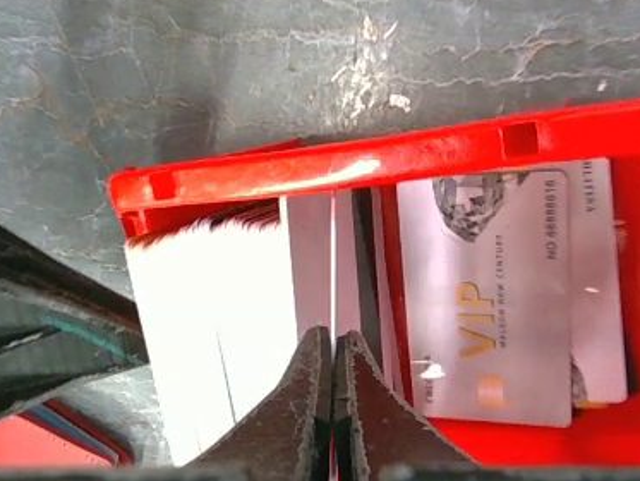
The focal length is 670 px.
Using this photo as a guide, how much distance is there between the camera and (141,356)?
0.774ft

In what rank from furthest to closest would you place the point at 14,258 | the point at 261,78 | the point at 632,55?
1. the point at 261,78
2. the point at 14,258
3. the point at 632,55

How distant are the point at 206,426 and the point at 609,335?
5.29 inches

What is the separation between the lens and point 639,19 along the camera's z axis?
0.633 feet

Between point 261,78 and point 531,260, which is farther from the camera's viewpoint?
point 261,78

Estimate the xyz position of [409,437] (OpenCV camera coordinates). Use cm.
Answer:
(1.2, 2.6, 8.6)

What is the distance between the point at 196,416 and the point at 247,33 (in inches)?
5.21

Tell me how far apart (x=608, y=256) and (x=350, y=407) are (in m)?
0.142

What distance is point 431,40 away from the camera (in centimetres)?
21.6

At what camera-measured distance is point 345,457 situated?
81mm

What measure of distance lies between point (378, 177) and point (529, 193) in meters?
0.086

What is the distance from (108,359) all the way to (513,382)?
140mm

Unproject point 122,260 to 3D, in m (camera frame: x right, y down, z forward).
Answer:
(-0.082, 0.009, 0.285)

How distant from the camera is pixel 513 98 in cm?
21.1

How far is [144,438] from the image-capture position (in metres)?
0.304

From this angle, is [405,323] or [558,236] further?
[405,323]

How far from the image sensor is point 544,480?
0.109 feet

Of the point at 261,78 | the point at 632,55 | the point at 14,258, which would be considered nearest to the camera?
the point at 632,55

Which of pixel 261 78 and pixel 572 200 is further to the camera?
pixel 261 78

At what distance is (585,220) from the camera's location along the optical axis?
209mm

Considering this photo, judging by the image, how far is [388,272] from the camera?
24.0cm

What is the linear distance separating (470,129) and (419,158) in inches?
0.48

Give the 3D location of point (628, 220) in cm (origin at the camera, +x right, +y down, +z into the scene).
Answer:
(9.6, -0.6, 20.5)
